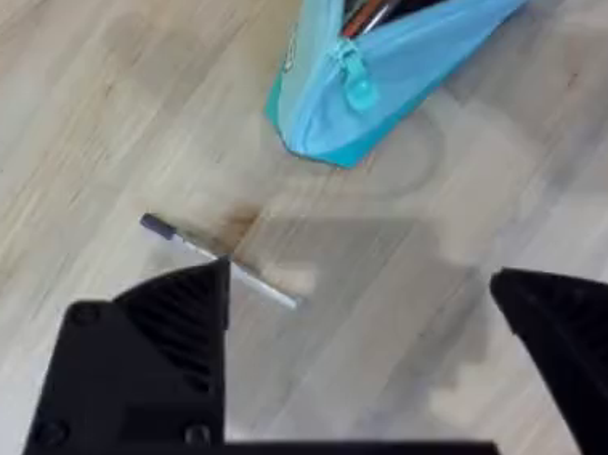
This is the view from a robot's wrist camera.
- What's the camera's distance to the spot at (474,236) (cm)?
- About 41.9 centimeters
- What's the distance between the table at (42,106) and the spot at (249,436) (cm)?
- About 28.6 centimeters
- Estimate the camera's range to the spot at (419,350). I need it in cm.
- About 41.0 centimeters
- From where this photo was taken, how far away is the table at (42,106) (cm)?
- About 42.2 centimeters
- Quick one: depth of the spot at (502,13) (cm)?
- About 37.8 centimeters
